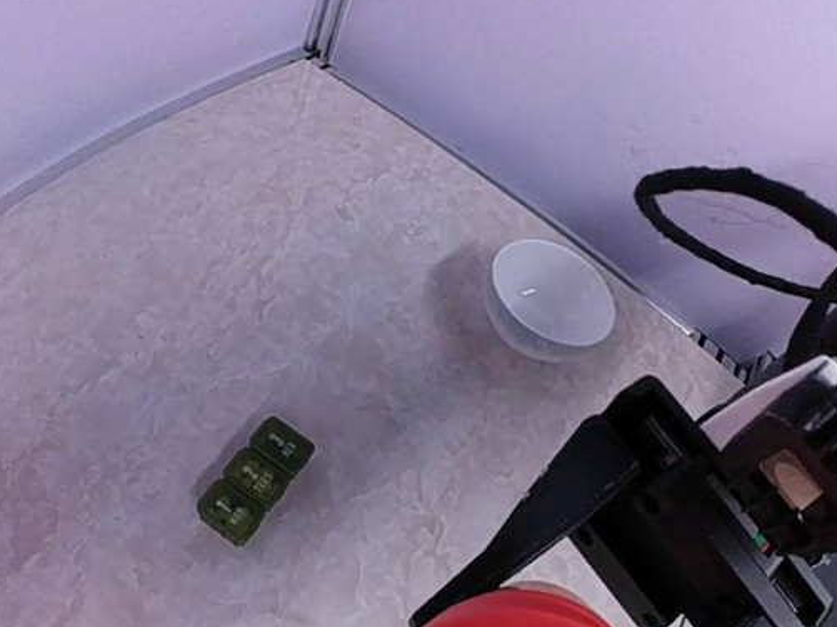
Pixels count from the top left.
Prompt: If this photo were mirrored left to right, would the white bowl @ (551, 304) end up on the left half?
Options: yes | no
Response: yes

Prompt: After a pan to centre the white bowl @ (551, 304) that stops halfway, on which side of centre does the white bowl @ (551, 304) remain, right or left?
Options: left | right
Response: right

